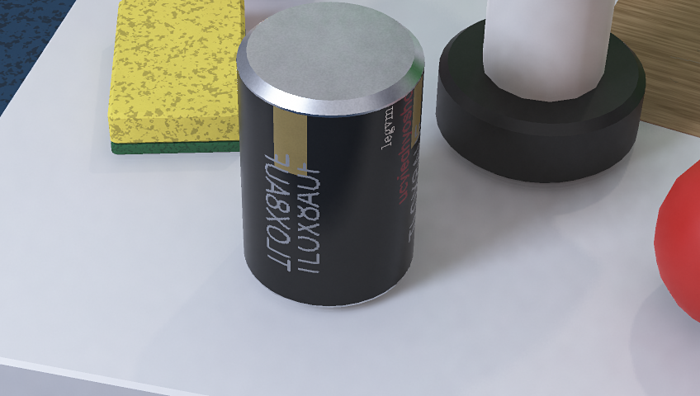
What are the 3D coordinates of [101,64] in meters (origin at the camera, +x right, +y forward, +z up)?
(-0.126, 0.775, 0.067)

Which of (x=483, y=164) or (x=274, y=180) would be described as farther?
(x=483, y=164)

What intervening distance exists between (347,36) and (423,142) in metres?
0.136

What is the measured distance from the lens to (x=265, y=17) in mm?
809

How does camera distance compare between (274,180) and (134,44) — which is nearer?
(274,180)

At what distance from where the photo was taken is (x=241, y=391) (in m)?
0.612

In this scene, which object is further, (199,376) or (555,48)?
(555,48)

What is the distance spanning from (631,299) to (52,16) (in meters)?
1.738

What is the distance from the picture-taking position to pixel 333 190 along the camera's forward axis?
23.62 inches

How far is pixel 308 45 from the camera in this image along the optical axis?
602mm

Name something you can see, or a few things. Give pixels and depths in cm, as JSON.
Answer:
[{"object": "can", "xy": [329, 152], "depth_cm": 58.7}]

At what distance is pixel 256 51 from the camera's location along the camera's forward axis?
1.963 ft

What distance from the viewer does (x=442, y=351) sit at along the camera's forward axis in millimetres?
630

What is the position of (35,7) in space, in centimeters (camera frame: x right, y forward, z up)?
(-46.8, 228.8, 28.3)

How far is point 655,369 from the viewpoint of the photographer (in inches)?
24.59

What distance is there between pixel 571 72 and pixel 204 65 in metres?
0.175

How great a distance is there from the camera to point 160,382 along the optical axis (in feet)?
2.017

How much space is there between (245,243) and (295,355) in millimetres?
57
